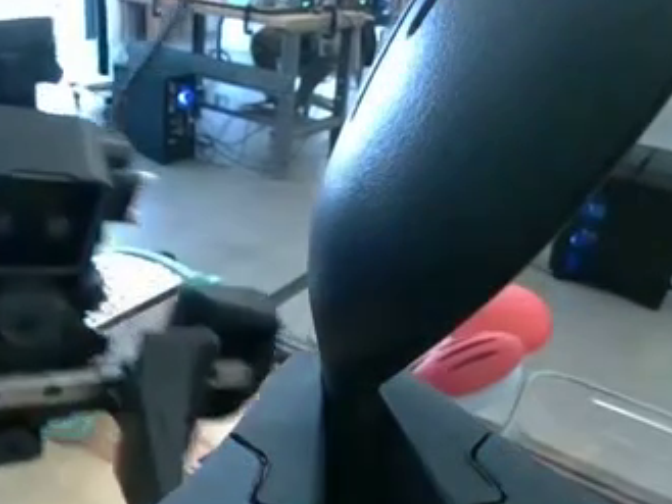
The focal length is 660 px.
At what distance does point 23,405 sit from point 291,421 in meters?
0.168

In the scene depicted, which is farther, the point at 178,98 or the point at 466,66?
the point at 178,98

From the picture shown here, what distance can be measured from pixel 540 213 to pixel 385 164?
0.068ft

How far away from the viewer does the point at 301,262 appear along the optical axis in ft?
9.261

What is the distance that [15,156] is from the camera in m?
0.192

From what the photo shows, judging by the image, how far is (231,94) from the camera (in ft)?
12.954

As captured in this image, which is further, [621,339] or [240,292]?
[621,339]

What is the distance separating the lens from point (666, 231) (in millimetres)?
2712

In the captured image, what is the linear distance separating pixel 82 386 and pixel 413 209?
180 millimetres

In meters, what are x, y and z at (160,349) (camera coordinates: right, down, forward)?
(-0.058, 0.032, 0.216)

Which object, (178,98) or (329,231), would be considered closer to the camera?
(329,231)

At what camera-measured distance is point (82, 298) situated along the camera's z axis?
0.223m

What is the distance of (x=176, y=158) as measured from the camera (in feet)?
12.188

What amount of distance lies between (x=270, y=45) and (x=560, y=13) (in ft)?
12.227

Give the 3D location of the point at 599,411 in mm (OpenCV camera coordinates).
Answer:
(204, 124, 528)

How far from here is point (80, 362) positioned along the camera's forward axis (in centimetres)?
22.2

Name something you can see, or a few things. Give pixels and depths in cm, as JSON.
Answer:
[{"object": "handle", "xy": [344, 351], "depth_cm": 8.1}]

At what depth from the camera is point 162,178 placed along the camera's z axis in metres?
3.538
